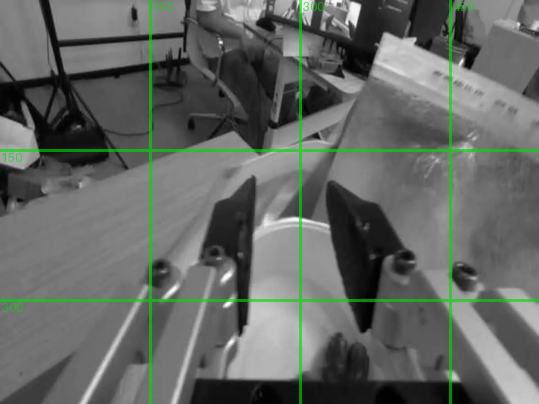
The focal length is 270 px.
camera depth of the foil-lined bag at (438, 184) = 280 millimeters
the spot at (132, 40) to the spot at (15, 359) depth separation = 2063 millimeters
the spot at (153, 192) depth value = 575 millimeters
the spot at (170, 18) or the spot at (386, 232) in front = the spot at (386, 232)
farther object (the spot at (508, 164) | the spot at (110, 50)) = the spot at (110, 50)
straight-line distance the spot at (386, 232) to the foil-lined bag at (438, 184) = 227 millimeters
